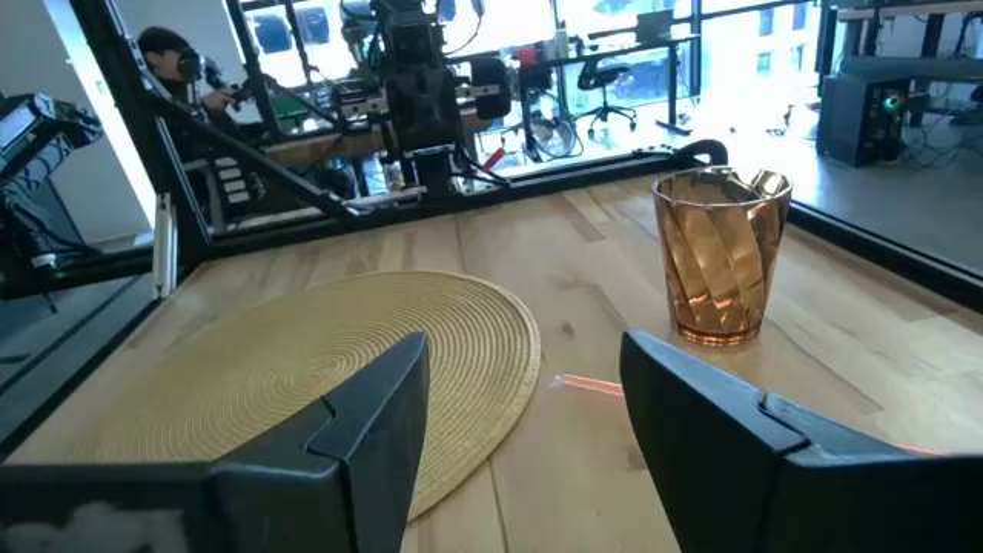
The object referred to as the amber cup is roughly 13.4cm long.
